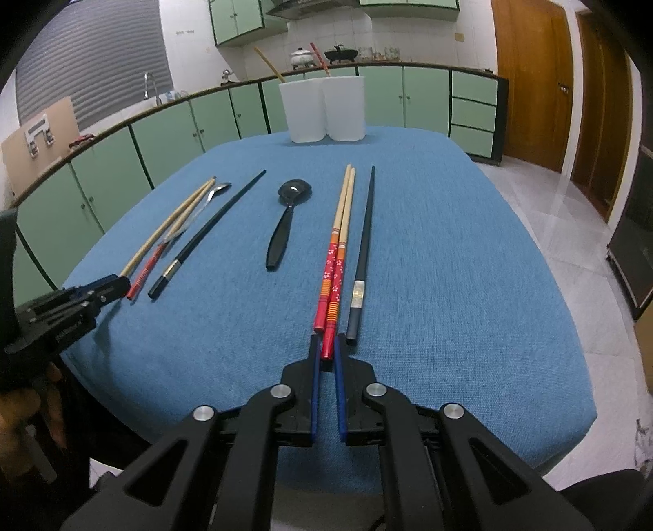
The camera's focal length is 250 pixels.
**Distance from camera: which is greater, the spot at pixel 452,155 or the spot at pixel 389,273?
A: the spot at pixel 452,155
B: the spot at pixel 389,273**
A

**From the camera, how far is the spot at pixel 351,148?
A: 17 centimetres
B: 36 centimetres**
B

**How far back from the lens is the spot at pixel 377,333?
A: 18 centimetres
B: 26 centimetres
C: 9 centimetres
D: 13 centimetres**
D

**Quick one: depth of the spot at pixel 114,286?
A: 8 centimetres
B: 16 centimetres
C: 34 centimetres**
B

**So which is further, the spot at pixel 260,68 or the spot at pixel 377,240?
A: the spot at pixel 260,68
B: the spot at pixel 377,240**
A

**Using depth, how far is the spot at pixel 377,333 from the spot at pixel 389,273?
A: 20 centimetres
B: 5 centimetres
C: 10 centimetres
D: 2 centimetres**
B

